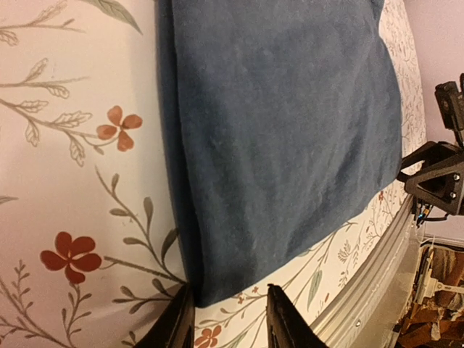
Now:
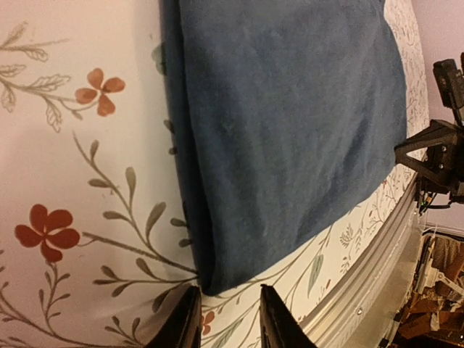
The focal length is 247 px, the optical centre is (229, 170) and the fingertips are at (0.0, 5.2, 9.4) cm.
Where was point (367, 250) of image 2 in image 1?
[364, 264]
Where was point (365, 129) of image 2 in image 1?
[359, 145]
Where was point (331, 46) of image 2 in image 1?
[323, 63]
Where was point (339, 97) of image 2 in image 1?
[331, 113]
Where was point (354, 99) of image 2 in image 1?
[346, 115]
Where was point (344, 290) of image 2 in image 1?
[342, 303]
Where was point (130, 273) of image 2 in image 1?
[146, 292]
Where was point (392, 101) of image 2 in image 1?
[386, 116]
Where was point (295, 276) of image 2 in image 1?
[295, 291]
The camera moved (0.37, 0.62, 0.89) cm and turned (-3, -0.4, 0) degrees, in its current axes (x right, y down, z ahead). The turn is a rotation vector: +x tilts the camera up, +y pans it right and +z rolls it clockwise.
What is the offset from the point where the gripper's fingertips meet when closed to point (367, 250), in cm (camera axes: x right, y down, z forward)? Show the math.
Match in image 1: (364, 264)
Lens distortion: too large to triangulate
Estimated depth ≈ 22.4 cm
Right of the camera ≈ 14.5 cm
Down from the camera ≈ 8.4 cm
From the fingertips = (right, down, depth) - fingertips = (14.5, 8.4, 22.4) - (0.0, 5.2, 9.4) = (14.5, 3.2, 13.0) cm
Would closing now pinch that exact spot? no
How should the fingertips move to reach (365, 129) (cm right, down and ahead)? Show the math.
Match in image 1: (359, 145)
Lens distortion: too large to triangulate
Estimated depth ≈ 17.7 cm
Right of the camera ≈ 11.0 cm
Down from the camera ≈ -3.3 cm
From the fingertips = (right, down, depth) - fingertips = (11.0, -3.3, 17.7) - (0.0, 5.2, 9.4) = (11.0, -8.5, 8.3) cm
Would closing now pinch that exact spot? no
